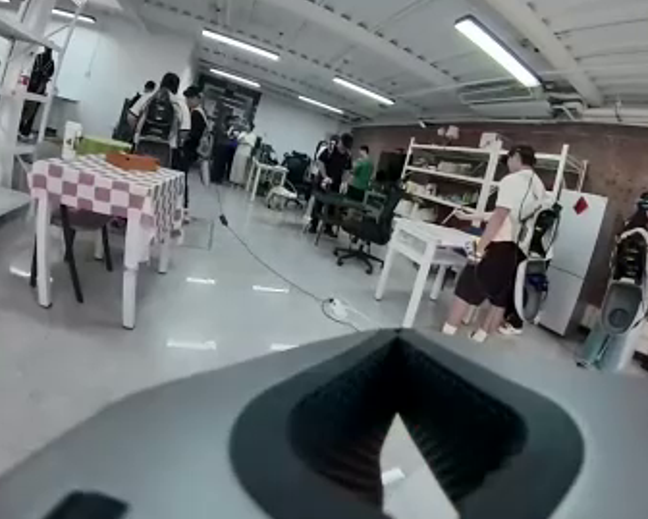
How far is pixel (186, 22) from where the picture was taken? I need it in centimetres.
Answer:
358.1 cm
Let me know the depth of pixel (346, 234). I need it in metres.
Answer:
4.577 m
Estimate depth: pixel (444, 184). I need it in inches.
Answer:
170.1 in
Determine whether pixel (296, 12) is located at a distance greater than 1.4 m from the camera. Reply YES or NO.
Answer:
YES
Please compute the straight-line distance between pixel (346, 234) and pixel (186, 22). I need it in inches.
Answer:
169.0 in
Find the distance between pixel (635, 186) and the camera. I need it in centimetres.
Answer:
190.7 cm
